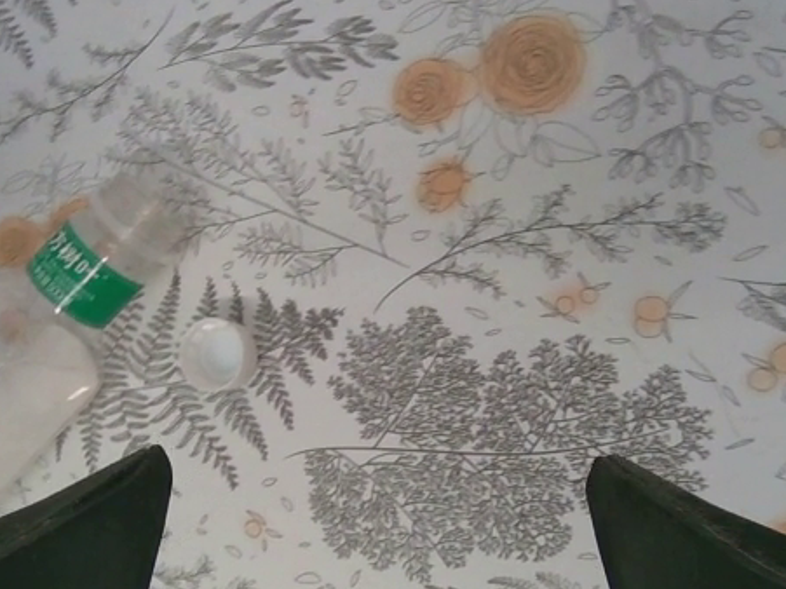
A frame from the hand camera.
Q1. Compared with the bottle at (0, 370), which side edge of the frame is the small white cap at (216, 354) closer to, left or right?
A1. Right

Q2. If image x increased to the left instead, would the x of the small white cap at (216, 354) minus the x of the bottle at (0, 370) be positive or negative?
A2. Negative

